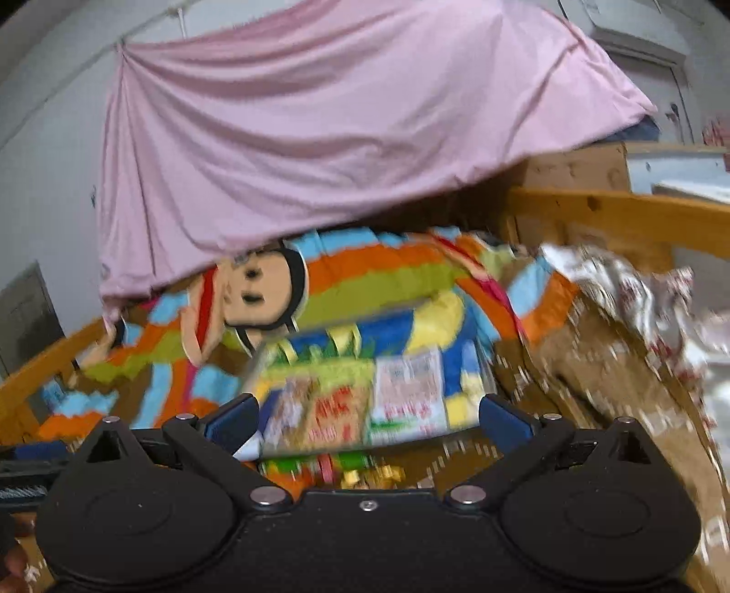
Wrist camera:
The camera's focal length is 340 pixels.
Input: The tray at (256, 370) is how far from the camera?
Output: Close to 0.545 m.
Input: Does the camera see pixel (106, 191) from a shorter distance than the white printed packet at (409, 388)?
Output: No.
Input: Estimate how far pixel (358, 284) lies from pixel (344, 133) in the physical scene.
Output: That's roughly 0.337 m.
